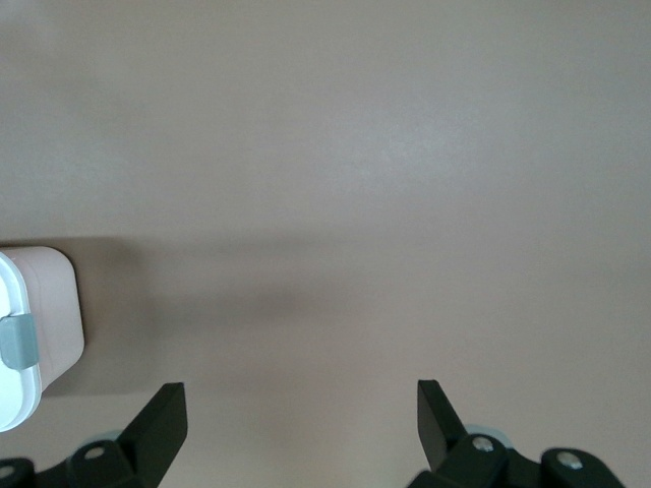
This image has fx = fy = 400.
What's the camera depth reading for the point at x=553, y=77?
54.6cm
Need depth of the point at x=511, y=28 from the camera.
53.8cm
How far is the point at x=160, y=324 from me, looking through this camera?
61.9cm
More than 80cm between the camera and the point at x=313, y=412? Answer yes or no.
no
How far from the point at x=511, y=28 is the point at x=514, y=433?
60.9cm
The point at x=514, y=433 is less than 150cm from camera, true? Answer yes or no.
yes
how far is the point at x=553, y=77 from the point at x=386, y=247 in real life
33.4cm
